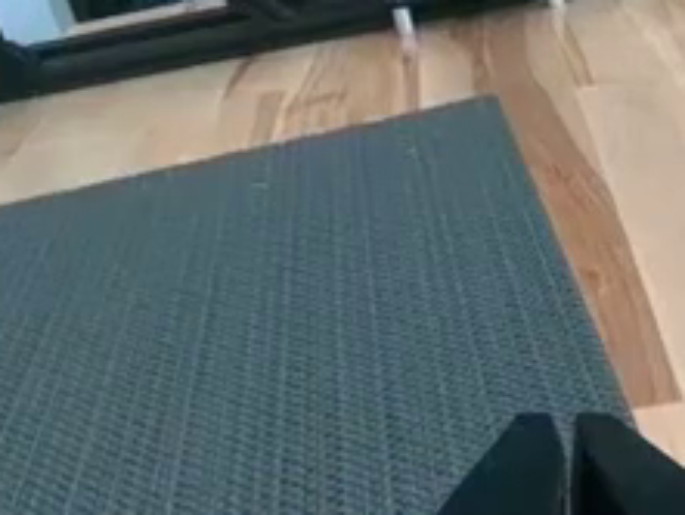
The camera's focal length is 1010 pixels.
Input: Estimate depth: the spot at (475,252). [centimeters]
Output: roughly 42.6 cm
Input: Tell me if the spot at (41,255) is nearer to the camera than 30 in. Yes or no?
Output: yes
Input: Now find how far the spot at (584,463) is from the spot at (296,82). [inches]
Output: roughly 23.4 in
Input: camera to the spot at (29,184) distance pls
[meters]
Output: roughly 0.619 m
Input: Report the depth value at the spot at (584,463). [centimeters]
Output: roughly 8.9 cm
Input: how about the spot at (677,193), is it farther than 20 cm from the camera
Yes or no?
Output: yes
